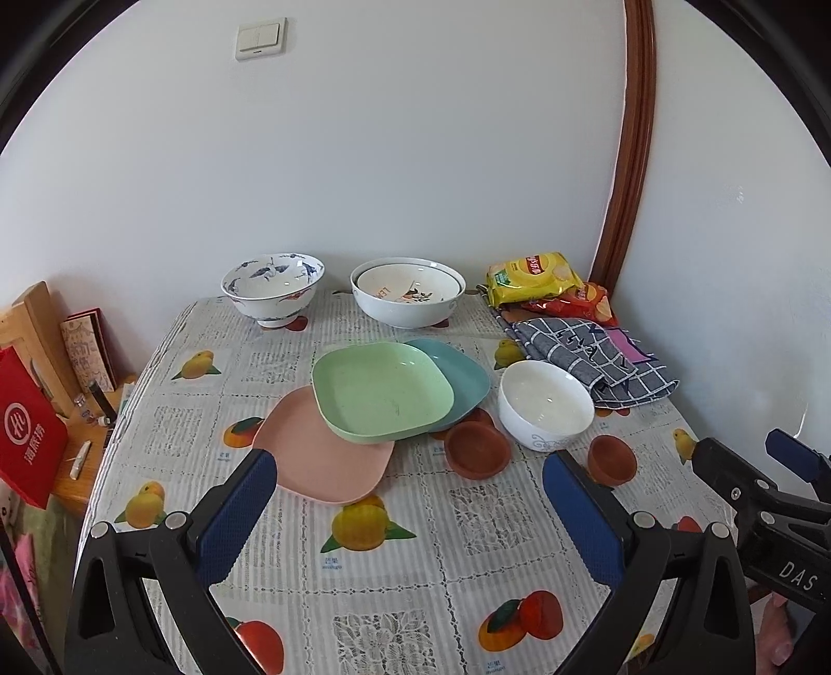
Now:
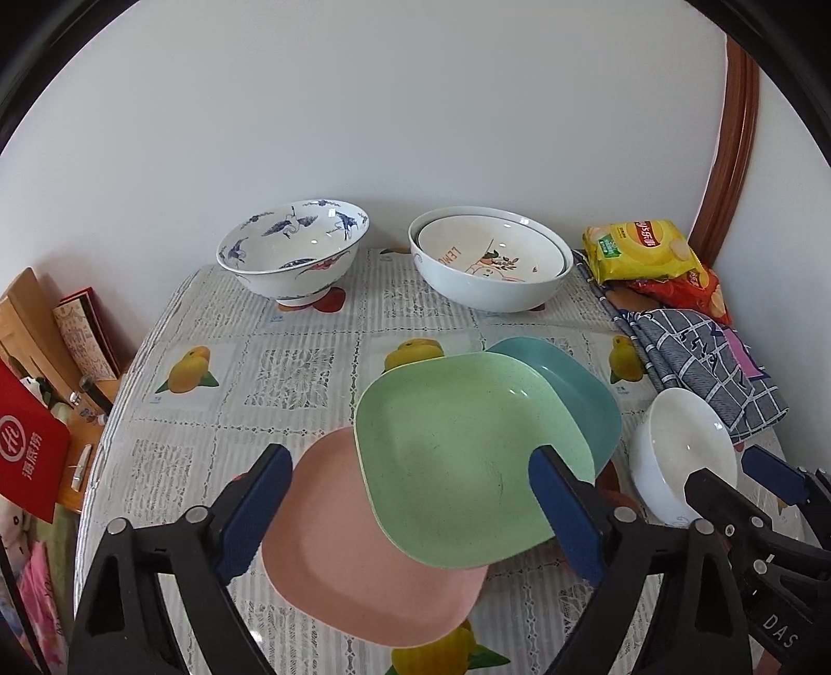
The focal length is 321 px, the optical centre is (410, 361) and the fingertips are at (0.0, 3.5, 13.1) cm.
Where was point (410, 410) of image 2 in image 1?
[344, 374]
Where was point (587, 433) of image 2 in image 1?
[458, 387]
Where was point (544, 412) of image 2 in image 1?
[424, 373]
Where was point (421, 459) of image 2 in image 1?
[352, 398]
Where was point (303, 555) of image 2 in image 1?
[278, 464]
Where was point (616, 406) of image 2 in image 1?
[486, 376]
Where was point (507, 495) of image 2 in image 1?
[401, 417]
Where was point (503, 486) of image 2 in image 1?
[399, 411]
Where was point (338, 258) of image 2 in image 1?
[304, 293]
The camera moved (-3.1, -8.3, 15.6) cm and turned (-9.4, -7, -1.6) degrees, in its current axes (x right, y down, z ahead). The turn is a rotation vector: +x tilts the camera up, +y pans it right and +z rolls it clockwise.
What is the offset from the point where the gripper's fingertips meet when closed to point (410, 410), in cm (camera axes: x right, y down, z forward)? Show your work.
In image 1: (344, 374)
Lens distortion: small
Corrected for the turn = (344, 374) rotated by (9.4, 7, 1.6) degrees = (384, 320)
Disparity in y = 320 - 410 = -90 px
Pixels from centre = 320 - 361 = -41 px
Depth = (focal length · move down - pixels from centre · move ahead) / disparity = (321 · (-8.3) - (-41) · 15.6) / (-90) = (-2664.3 - (-639.6)) / (-90) = -2024.7 / (-90) = 22.5 cm
Right of the camera = (x - centre x) · depth / focal length = (410 - 410) · 22.5 / 321 = 0.0 cm
Down from the camera = (y - centre y) · depth / focal length = (410 - 361) · 22.5 / 321 = 3.4 cm
Offset = (right, down, depth) - fingertips = (0.0, 3.4, 22.5) - (0.0, 3.5, 13.1) = (0.0, -0.1, 9.4) cm
Would the fingertips close on that exact spot? no
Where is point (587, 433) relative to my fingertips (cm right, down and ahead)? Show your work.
In image 1: (458, 387)
Lens distortion: too large to triangulate
Estimated depth ≈ 24.5 cm
Right of the camera ≈ 15.5 cm
Down from the camera ≈ 6.3 cm
Offset = (right, down, depth) - fingertips = (15.5, 6.3, 24.5) - (0.0, 3.5, 13.1) = (15.5, 2.8, 11.4) cm
Would the fingertips close on that exact spot? no
